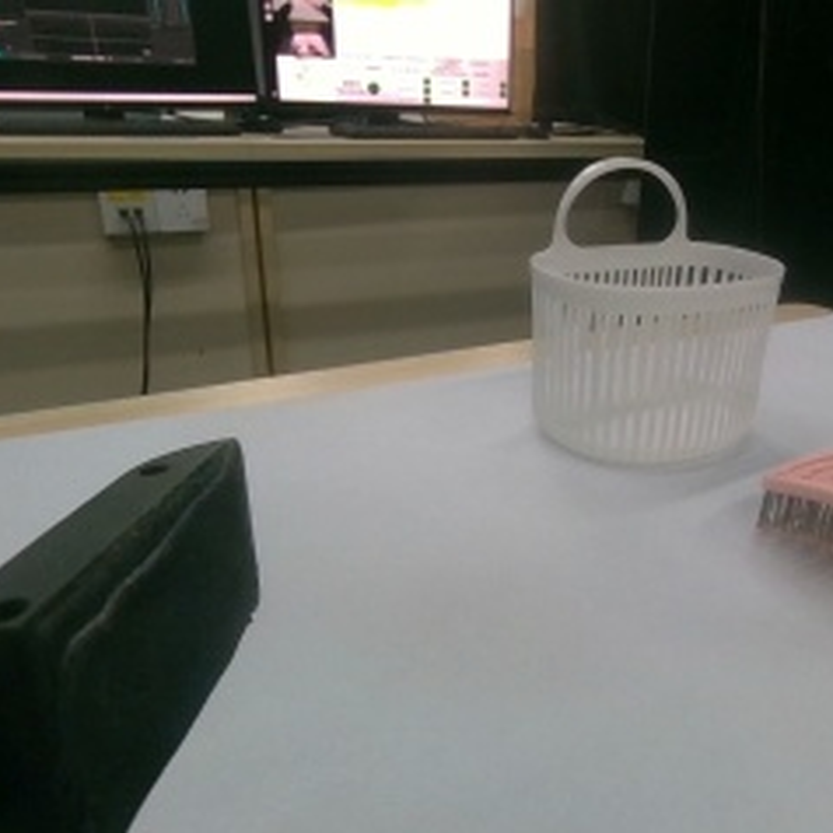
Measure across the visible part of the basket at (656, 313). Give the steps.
Actual size ≈ 11.7 cm
Edges: (533, 292), (763, 338)
Size in the image = √((763 - 533)² + (338 - 292)²) = 235 px
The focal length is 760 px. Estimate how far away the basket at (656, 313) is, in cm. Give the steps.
Depth = focal length × actual size / size in the image = 760 × 11.7 / 235 = 37.8 cm
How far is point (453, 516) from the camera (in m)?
0.337
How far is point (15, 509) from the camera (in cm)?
32.5
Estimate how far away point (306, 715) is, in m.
0.227
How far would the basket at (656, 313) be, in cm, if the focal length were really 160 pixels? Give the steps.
Depth = focal length × actual size / size in the image = 160 × 11.7 / 235 = 8.0 cm
